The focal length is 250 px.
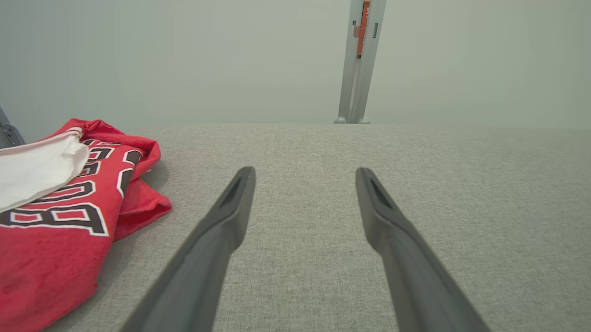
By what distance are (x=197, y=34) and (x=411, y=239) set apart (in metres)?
0.70

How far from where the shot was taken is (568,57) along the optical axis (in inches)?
26.11

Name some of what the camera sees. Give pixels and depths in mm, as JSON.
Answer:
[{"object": "garment", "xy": [47, 226], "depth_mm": 165}]

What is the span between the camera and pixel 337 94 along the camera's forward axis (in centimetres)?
72.1

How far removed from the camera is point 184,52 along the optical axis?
638 mm

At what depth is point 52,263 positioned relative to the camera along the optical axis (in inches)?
6.19

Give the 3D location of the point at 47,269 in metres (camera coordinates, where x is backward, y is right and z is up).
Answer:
(-0.154, -0.159, -0.067)

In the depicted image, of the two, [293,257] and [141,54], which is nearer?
[293,257]

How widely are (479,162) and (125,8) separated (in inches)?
30.97

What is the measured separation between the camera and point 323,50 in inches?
25.59

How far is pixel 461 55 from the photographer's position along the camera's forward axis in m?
0.65

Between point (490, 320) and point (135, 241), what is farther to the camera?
point (135, 241)

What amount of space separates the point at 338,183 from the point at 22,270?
0.26m

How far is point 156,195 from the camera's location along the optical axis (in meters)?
0.25

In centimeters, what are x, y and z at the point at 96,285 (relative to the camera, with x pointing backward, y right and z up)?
(-18.1, -14.8, -8.9)

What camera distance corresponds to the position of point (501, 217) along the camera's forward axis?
0.25 m

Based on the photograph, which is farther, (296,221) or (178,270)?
(296,221)

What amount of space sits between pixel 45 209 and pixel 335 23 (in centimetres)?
65.1
